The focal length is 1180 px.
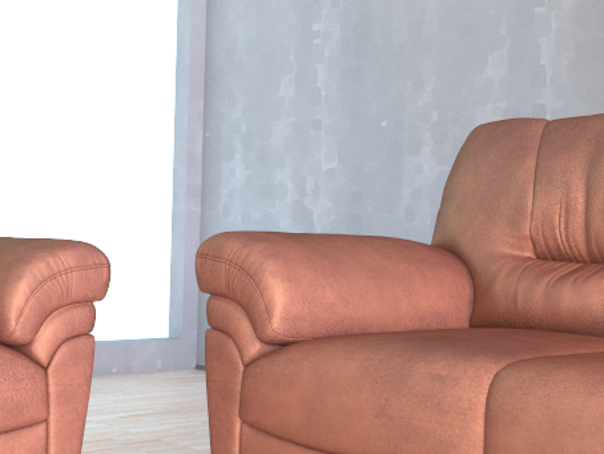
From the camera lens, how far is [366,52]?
4.67m

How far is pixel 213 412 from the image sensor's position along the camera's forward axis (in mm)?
2601

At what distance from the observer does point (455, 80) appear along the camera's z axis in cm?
436

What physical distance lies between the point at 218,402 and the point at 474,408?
691 mm

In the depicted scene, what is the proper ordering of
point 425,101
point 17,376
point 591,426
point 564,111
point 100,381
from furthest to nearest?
point 100,381
point 425,101
point 564,111
point 17,376
point 591,426

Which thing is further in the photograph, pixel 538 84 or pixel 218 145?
pixel 218 145

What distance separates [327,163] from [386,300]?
84.7 inches

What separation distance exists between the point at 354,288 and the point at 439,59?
196cm

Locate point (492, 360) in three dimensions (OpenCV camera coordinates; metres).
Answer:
(0.34, 0.24, 2.15)

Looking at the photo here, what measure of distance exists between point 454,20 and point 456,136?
42 centimetres

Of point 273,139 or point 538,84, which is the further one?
point 273,139

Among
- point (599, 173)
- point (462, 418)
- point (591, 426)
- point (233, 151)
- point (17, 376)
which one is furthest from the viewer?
point (233, 151)

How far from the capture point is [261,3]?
201 inches

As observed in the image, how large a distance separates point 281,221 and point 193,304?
66cm

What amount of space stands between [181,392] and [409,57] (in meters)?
1.55

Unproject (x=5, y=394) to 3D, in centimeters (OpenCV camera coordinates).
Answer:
(-61, 35, 239)

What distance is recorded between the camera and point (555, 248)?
2.84 m

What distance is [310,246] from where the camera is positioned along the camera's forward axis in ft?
8.68

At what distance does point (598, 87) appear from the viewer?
156 inches

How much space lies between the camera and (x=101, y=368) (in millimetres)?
5004

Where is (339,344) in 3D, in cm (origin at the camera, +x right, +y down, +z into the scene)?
(8, 24, 238)

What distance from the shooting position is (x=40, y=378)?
8.09ft
